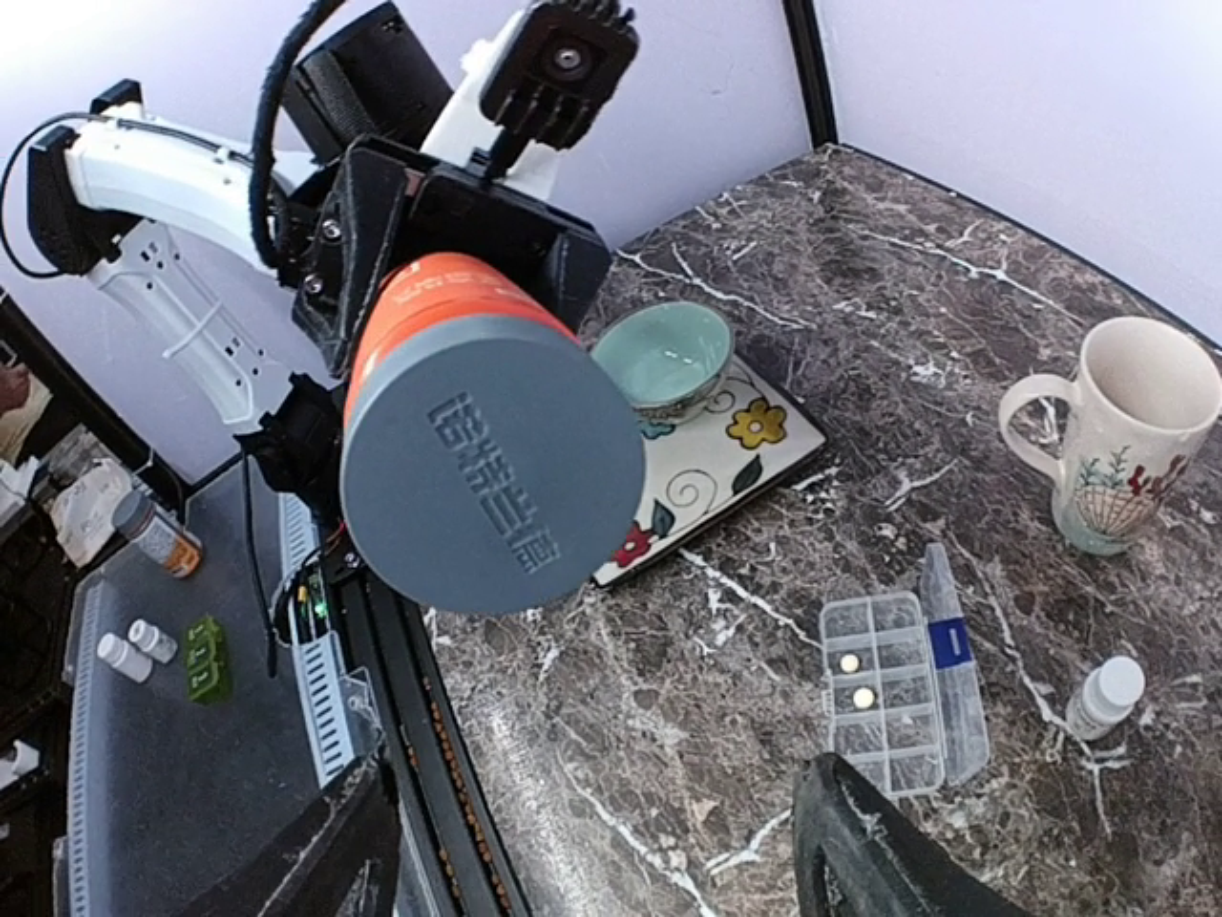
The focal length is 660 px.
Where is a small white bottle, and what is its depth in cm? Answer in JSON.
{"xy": [1114, 688], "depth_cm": 25.1}
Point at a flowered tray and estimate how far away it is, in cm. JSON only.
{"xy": [711, 463], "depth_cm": 50.0}
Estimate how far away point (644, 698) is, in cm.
40.8
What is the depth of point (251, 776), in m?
0.451
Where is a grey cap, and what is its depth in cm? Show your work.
Position in the image: (493, 469)
Edges: (345, 452), (641, 479)
Span in the image = √((641 − 345)² + (479 − 452)²) = 297 px
True span ≈ 4.9 cm
Depth = focal length × true span / span in the image = 660 × 4.9 / 297 = 10.9 cm
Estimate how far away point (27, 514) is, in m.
0.939
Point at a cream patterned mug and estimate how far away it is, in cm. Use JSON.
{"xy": [1142, 396], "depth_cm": 30.6}
